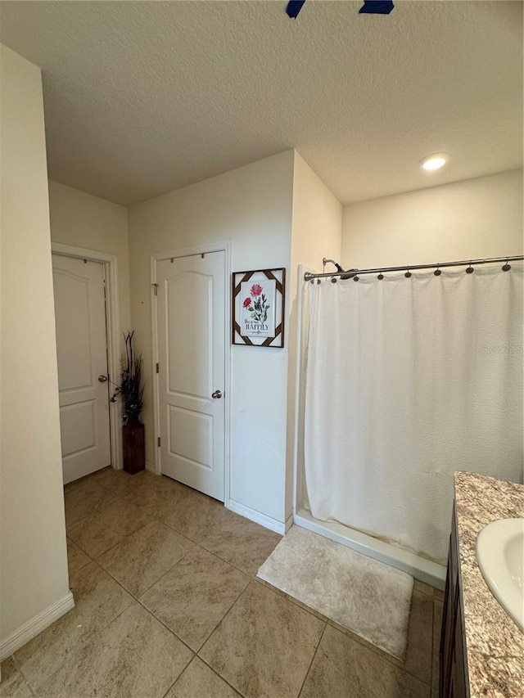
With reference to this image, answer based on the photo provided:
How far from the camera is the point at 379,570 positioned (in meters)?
1.67

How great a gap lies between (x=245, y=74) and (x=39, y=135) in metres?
0.95

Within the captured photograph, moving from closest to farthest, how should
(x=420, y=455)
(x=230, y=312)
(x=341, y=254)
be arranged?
(x=420, y=455)
(x=230, y=312)
(x=341, y=254)

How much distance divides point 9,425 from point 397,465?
6.75 ft

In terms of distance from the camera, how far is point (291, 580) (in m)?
1.60

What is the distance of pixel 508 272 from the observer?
4.51 ft

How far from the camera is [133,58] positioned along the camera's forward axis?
3.81 ft

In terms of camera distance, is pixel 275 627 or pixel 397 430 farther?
pixel 397 430

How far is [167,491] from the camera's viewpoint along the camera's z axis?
243cm

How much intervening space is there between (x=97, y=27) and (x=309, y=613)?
2.75 meters

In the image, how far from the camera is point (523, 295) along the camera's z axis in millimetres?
1359

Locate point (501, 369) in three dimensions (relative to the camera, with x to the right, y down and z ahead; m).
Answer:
(1.25, 0.11, 1.43)

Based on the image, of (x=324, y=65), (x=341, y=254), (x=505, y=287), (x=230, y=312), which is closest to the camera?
(x=324, y=65)

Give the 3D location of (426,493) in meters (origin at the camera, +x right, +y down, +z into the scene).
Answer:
(1.00, 0.87, 1.67)

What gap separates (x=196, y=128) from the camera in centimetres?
156

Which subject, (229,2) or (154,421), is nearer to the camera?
(229,2)

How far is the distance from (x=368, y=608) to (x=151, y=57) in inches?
110

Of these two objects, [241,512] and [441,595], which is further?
[241,512]

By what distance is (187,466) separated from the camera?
247cm

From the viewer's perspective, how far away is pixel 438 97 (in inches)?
51.9

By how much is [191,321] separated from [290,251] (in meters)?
1.03

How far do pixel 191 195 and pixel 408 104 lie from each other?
1547 millimetres

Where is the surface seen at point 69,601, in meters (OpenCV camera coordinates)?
(-0.99, 1.30, 1.41)
